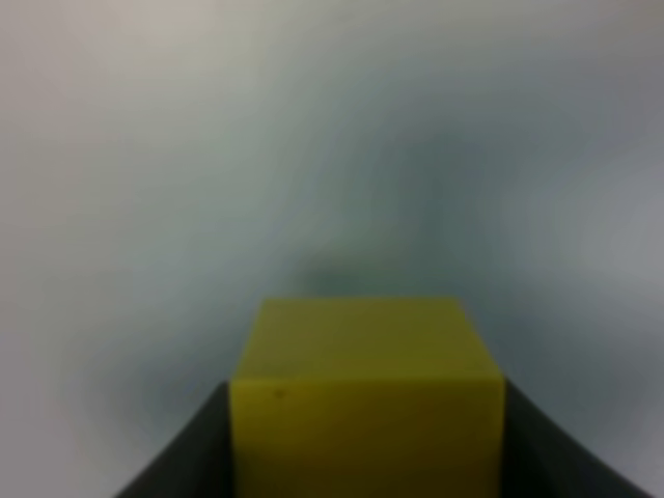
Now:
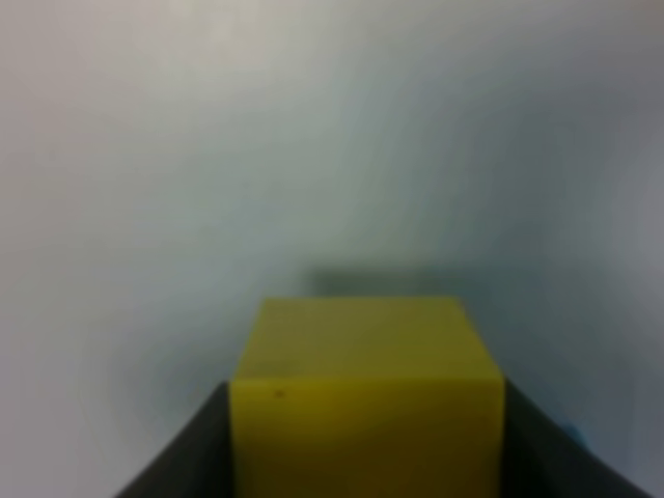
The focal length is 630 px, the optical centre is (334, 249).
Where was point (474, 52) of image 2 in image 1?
[484, 179]
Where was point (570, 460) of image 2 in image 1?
on the gripper
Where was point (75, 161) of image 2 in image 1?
[121, 202]
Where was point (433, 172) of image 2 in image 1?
[431, 268]
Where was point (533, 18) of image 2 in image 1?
[534, 162]
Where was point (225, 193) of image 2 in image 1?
[252, 254]
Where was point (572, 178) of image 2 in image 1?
[539, 293]
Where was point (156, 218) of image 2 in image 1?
[184, 265]
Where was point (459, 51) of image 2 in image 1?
[472, 176]
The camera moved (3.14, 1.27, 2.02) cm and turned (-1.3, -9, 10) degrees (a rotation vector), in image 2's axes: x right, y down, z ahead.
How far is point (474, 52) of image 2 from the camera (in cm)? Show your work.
Match in image 1: (484, 179)
Lens distortion: small
With the camera's turn undone = (484, 179) rotated by (1.3, 9, -10) degrees = (577, 125)
Disparity in x = 577 − 474 = 103 px
Pixels from centre = 577 − 334 = 243 px
Depth = (focal length × move right − pixels from centre × move ahead) ÷ disparity = (630 × 3.14 − 243 × 2.02) ÷ 103 = (1978.2 − 490.86) ÷ 103 = 1487.34 ÷ 103 = 14.4 cm
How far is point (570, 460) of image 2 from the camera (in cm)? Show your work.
Match in image 1: it moves with the camera, so can't triangulate
Depth ≈ 9.7 cm
